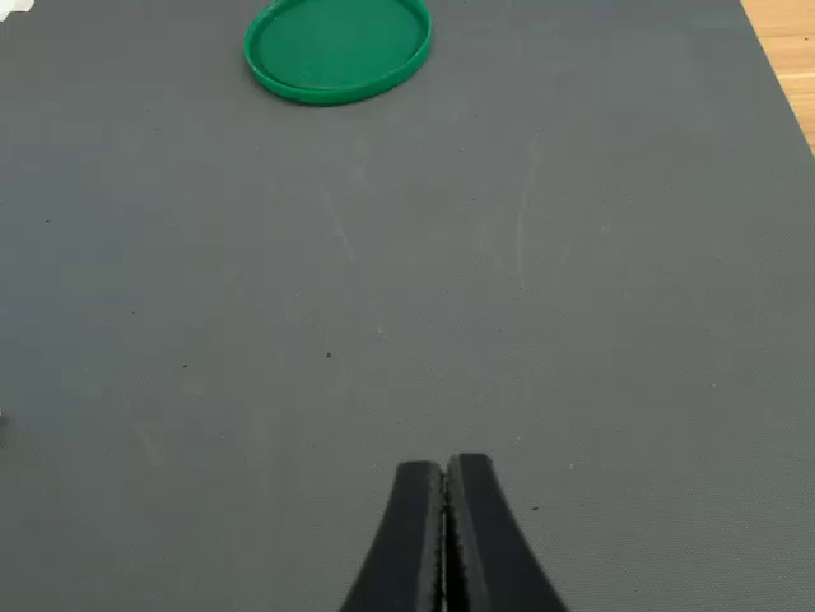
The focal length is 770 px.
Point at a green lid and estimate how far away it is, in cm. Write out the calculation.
Location: (339, 50)
Opposite edges: (243, 52), (428, 52)
Span in pixels = 428 - 243 = 185 px
Physical span ≈ 8.9 cm
Depth = focal length · physical span / span in pixels = 770 · 8.9 / 185 = 37.0 cm
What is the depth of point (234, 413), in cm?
25.7
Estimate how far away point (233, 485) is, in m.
0.242
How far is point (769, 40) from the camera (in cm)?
35.1
